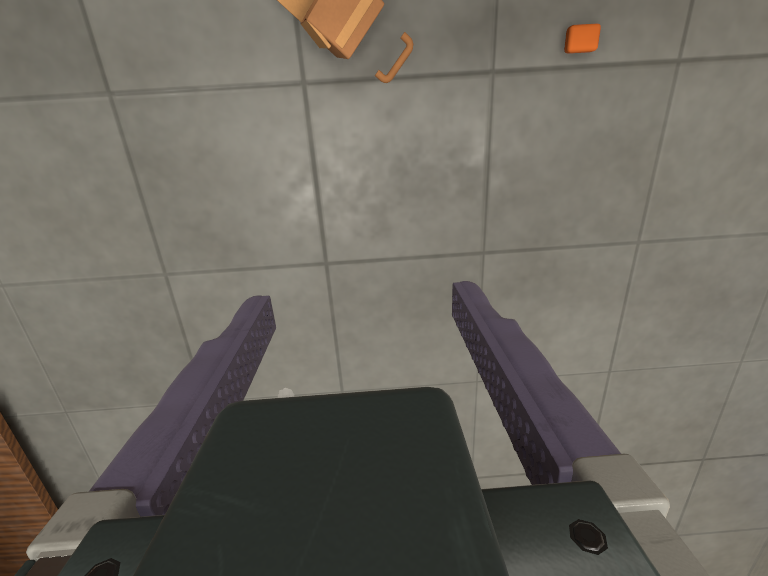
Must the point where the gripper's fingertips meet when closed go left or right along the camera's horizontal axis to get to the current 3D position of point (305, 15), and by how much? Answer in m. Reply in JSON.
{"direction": "left", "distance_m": 0.178}

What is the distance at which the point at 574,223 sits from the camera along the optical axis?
1.147 m

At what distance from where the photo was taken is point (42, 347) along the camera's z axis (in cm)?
123.1

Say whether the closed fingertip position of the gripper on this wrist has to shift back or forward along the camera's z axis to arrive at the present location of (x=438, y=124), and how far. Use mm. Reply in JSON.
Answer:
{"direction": "forward", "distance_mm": 850}

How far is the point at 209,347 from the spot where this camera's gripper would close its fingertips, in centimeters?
6.7

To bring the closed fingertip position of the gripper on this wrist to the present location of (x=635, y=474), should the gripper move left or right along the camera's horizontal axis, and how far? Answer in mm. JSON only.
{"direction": "right", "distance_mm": 57}

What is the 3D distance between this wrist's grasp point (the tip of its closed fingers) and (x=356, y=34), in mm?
828

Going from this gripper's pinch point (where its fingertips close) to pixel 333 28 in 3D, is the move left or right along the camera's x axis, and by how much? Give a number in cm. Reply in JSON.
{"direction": "left", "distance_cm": 9.6}

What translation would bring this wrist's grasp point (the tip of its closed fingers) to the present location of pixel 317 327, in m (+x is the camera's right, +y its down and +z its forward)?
(-0.215, 0.126, 1.080)

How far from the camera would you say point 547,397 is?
0.301 ft

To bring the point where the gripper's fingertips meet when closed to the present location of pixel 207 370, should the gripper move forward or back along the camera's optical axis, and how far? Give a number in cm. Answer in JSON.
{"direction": "back", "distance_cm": 5.7}

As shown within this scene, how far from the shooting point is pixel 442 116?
1.011m

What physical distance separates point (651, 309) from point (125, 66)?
1.738 m

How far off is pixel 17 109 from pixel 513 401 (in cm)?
139.9

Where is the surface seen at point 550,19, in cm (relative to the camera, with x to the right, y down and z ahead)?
(42.1, -67.9, 93.4)

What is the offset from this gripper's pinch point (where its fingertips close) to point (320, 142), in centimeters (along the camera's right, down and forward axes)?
(-16.6, -41.1, 85.4)

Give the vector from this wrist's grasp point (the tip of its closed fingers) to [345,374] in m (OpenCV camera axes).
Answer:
(-0.129, 0.303, 1.160)

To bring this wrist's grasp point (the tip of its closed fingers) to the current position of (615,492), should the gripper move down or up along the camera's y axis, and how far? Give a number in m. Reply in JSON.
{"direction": "down", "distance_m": 0.029}

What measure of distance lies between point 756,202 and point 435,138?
1.031m

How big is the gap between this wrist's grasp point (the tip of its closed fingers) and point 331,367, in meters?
1.192
